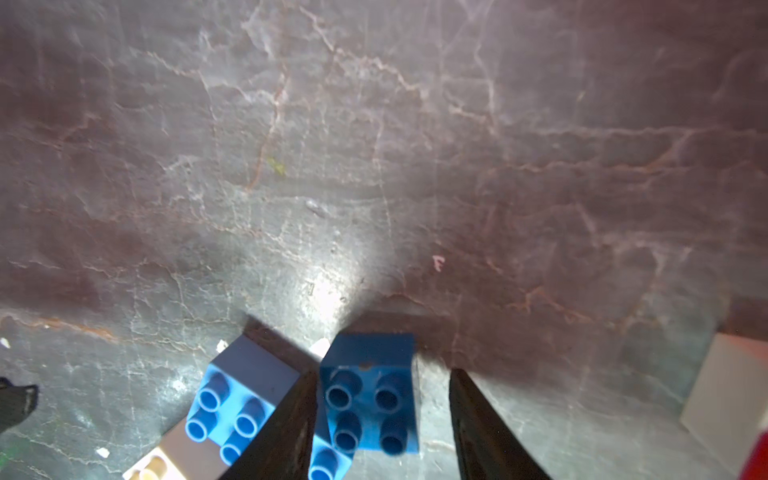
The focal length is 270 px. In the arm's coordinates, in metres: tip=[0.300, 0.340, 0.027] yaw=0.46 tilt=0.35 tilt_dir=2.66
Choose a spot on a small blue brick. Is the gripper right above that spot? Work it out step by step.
Small blue brick: pixel (370, 395)
Going straight down, the gripper lands at: (380, 389)
Offset right in the image ≈ -0.003 m
Offset up in the image ≈ 0.001 m
Image right, in the arm's axes = (cos(yaw), sin(yaw)) = (cos(0.46), sin(0.46)) = (0.896, 0.444)
Image up, in the arm's axes = (-sin(yaw), cos(yaw)) = (-0.444, 0.896)
Move = offset right × image right + offset up × image up = -0.003 × (0.896, 0.444) + 0.001 × (-0.444, 0.896) = (-0.003, 0.000) m
Goal = tip + move = (0.300, 0.340) + (-0.003, 0.000) = (0.297, 0.340) m
Distance to move = √((-0.003)² + 0.000²) = 0.003 m
Lined up (within 0.02 m)? 0.003 < 0.02, so yes
